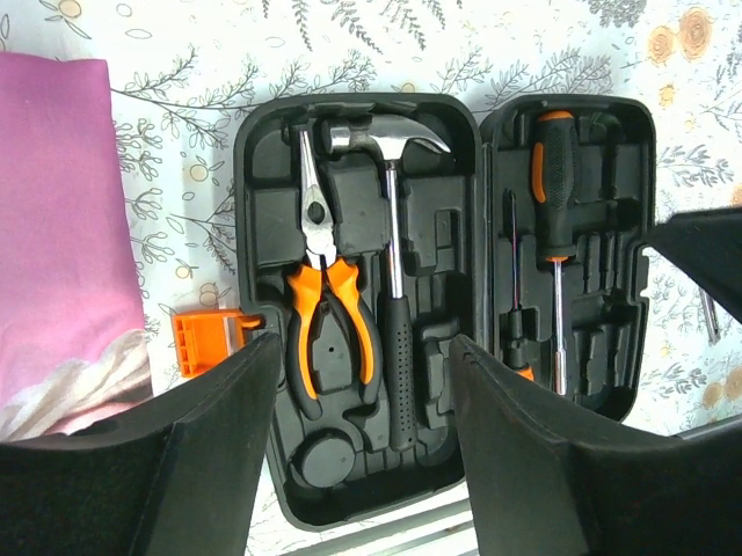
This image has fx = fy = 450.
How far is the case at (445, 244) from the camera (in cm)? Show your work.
Actual size ≈ 25.5 cm
Opposite edges: (443, 95), (450, 487)
Apparent size = √((450 − 443)² + (487 − 95)²) = 392 px
Distance from the camera = focal length × actual size ÷ apparent size = 450 × 25.5 ÷ 392 = 29.3 cm
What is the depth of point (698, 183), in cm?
39.7
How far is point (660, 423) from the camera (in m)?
0.441
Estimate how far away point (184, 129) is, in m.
0.234
